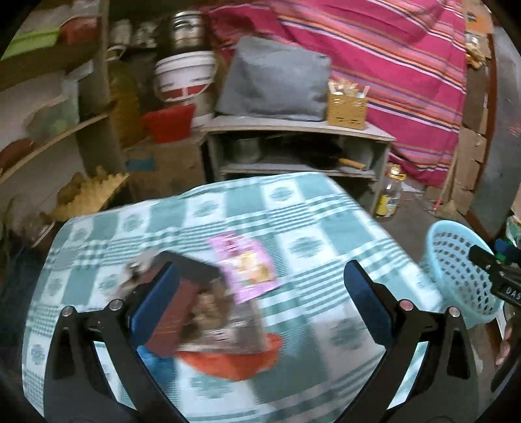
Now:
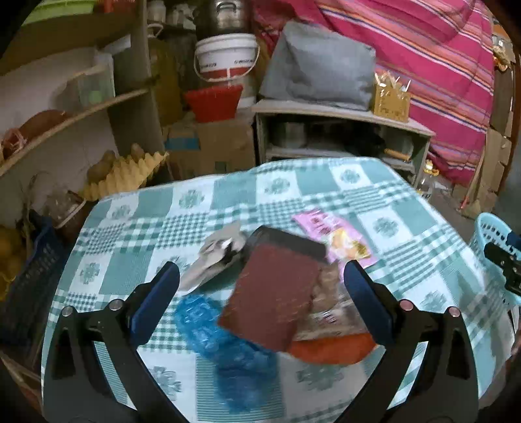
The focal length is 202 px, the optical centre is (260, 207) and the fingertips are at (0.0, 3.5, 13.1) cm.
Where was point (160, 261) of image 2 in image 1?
[102, 278]
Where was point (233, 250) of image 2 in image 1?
[138, 271]
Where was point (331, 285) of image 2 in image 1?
[212, 307]
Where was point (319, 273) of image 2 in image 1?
[196, 296]
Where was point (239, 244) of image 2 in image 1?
[146, 266]
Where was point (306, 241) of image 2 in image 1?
[199, 265]
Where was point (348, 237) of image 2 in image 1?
[255, 259]
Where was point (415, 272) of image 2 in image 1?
[327, 297]
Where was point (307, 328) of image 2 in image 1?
[192, 342]
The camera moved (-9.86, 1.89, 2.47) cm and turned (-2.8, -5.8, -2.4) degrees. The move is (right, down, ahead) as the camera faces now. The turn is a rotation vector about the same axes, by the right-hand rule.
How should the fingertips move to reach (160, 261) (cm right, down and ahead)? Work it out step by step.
In image 1: (102, 278)
Lens distortion: too large to triangulate
Depth ≈ 24.5 cm
Right of the camera ≈ -13.7 cm
Down from the camera ≈ 7.4 cm
Offset = (right, down, depth) − fingertips = (-13.7, 7.4, 24.5) − (0.0, 3.5, 13.1) = (-13.7, 3.9, 11.4) cm
Between the fingers? no
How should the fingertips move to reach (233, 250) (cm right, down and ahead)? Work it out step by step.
In image 1: (138, 271)
Lens distortion: too large to triangulate
Depth ≈ 18.5 cm
Right of the camera = (x − centre x) × depth / focal length = (233 − 260) × 18.5 / 202 = -2.5 cm
Down from the camera = (y − centre y) × depth / focal length = (250 − 207) × 18.5 / 202 = 3.9 cm
Offset = (right, down, depth) − fingertips = (-2.5, 3.9, 18.5) − (0.0, 3.5, 13.1) = (-2.5, 0.4, 5.4) cm
Between the fingers? no
